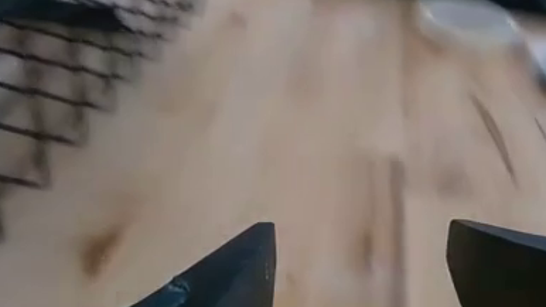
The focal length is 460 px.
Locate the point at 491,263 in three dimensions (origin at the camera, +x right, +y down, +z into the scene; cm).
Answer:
(4.1, 2.1, 8.1)

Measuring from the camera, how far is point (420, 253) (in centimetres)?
21.7

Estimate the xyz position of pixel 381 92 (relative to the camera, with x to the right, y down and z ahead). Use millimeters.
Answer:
(82, -46, 338)

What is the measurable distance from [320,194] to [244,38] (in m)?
0.194

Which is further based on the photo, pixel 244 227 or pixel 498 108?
pixel 498 108

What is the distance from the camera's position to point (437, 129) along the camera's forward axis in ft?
1.003

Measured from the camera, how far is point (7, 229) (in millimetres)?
214

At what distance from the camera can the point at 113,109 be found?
29.5 cm

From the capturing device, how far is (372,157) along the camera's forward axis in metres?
0.274

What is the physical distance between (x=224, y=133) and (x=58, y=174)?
9.1 centimetres

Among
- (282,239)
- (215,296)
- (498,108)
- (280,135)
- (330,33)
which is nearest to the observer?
(215,296)

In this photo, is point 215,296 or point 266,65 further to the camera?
point 266,65

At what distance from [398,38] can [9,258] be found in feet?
1.148

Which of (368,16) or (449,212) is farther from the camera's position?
(368,16)

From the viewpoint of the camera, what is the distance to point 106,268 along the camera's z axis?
200 millimetres

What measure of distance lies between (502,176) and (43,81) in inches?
11.71

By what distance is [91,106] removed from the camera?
294mm

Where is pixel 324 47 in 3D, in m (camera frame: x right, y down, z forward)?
(0.045, -0.090, 0.390)

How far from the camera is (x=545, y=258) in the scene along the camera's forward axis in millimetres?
69

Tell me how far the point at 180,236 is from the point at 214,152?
6.6cm

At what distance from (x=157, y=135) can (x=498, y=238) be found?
0.737 ft

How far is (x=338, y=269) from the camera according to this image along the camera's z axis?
207 mm

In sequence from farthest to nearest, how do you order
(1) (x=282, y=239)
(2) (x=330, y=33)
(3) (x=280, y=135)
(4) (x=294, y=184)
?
(2) (x=330, y=33)
(3) (x=280, y=135)
(4) (x=294, y=184)
(1) (x=282, y=239)
